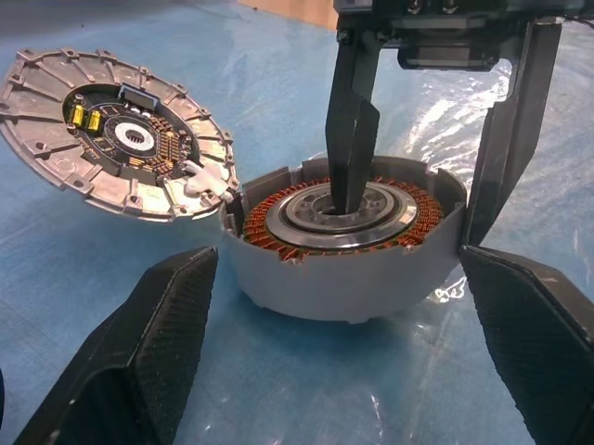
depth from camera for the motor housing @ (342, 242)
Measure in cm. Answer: 12.5 cm
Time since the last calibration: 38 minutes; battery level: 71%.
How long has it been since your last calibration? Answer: It has been 38 minutes since my last calibration.
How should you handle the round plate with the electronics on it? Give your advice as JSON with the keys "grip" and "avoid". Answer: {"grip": "hold it gently by its outer metal rim", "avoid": "pressing on the circuit board or pulling the white connector"}
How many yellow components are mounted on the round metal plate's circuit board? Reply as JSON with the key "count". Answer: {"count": 2}
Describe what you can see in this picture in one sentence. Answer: A black gripper is reaching into a round grey motor part with copper windings on a shiny blue surface, with a round metal plate carrying a circuit board beside it.
